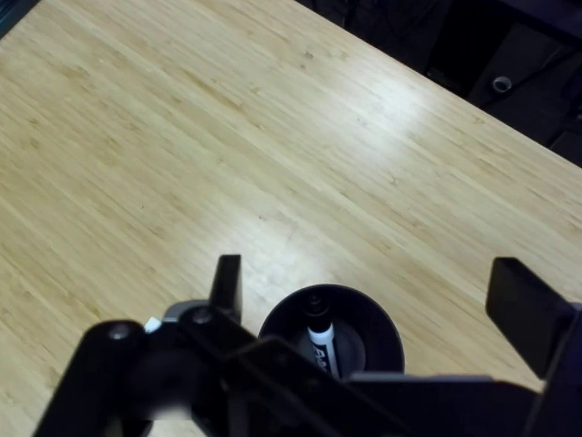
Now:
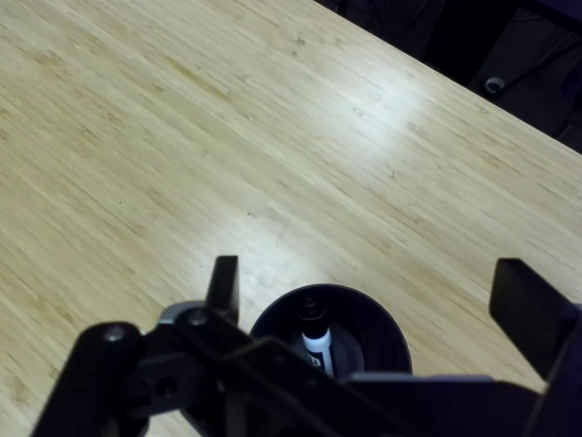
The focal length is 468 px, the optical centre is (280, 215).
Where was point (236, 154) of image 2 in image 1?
[248, 162]
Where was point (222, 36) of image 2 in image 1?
[235, 50]
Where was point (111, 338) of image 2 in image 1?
on the gripper
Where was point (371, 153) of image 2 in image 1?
[374, 160]
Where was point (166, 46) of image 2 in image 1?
[183, 60]
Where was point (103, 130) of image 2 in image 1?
[125, 139]
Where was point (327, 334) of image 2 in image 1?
[330, 328]
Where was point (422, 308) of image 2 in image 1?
[419, 304]
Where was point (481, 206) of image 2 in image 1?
[475, 210]
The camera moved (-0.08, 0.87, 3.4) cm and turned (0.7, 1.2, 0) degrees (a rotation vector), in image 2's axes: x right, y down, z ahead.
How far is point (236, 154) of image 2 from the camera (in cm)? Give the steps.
In image 1: (248, 162)
Lens distortion: small
Without the rotation = (248, 162) rotated by (-0.7, -1.2, 0) degrees = (238, 168)
Shift in y = 168 - 154 = 14 px
Pixels from centre = 168 - 215 = -47 px
Depth = (focal length * move down - pixels from centre * move ahead) / shift = (468 * 0.87 - (-47) * 3.4) / 14 = (407.16 - (-159.8)) / 14 = 566.96 / 14 = 40.5 cm
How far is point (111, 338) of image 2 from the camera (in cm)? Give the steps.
In image 1: it moves with the camera, so can't triangulate
Depth by eye: about 10.3 cm
